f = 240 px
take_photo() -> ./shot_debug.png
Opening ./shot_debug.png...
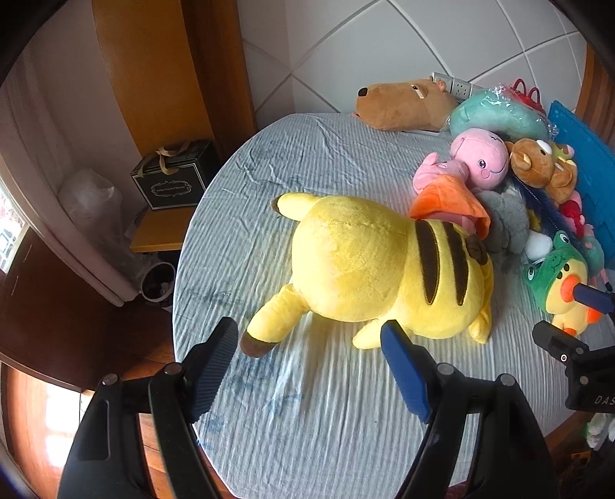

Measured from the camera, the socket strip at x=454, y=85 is 53.7 cm away.
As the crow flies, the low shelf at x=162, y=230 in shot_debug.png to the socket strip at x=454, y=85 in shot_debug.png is 112.7 cm.
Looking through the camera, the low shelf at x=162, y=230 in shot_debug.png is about 66.0 cm away.
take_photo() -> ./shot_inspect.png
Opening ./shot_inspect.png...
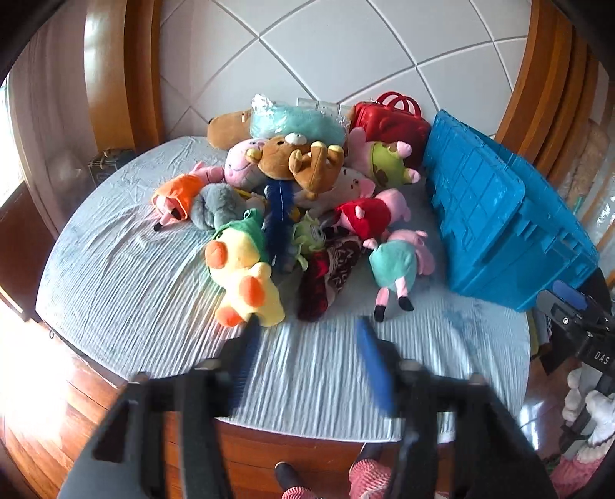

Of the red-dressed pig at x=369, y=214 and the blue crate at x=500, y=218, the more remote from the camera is the red-dressed pig.
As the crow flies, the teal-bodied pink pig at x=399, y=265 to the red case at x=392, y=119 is 52.6 cm.
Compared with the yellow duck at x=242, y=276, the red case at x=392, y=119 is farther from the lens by 29.7 cm.
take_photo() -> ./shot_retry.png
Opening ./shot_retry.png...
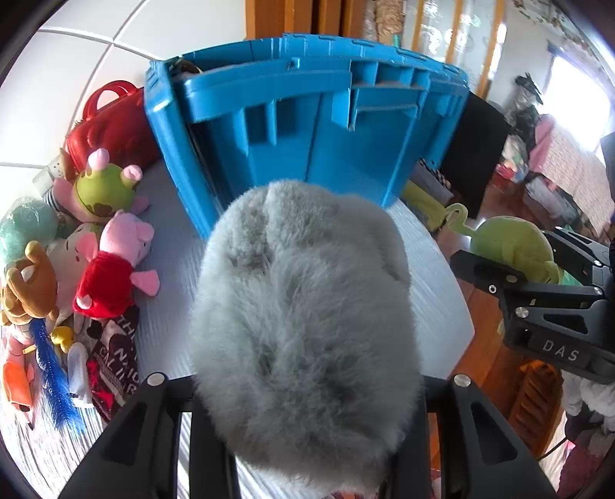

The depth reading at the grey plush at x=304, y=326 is 5.9 cm.
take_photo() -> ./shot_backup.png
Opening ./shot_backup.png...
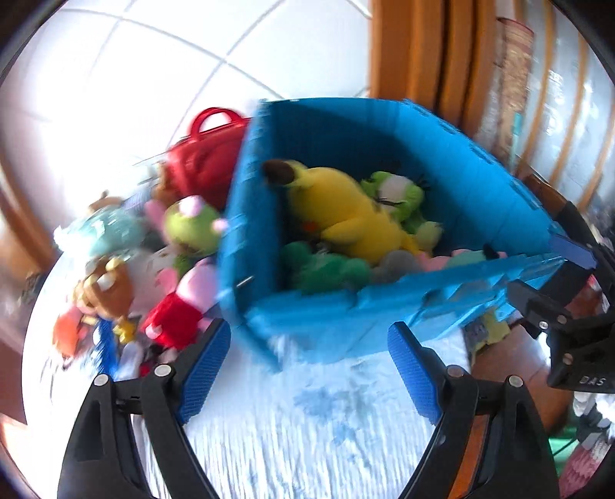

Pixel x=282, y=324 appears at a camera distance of 15.3 cm.
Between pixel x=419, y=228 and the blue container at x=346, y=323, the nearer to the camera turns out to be the blue container at x=346, y=323.
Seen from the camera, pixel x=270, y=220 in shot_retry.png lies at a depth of 7.7 cm.
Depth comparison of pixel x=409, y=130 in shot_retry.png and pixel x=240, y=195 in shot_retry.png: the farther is pixel x=409, y=130 in shot_retry.png.
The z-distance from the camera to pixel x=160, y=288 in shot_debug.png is 102.5 cm.
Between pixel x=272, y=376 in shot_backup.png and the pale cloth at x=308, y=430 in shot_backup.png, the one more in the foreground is the pale cloth at x=308, y=430 in shot_backup.png.
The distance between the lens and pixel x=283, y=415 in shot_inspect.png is 29.0 cm.
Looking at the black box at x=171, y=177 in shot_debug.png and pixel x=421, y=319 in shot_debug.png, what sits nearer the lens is pixel x=421, y=319 in shot_debug.png.
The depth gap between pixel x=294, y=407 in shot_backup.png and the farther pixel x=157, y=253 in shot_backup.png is 10.9 cm.
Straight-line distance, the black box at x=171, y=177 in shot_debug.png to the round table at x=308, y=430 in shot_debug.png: 70.2 cm.
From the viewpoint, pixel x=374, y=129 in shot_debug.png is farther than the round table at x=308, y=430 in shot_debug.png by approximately 35.2 cm.
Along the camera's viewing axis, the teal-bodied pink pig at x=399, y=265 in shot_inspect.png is 40.0 cm out.
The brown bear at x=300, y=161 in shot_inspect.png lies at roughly 41.7 cm from the camera.
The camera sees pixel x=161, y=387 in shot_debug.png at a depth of 6.3 cm.
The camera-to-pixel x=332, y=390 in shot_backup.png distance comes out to 36.8 cm.
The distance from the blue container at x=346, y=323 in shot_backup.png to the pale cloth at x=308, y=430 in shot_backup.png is 29.4 cm.
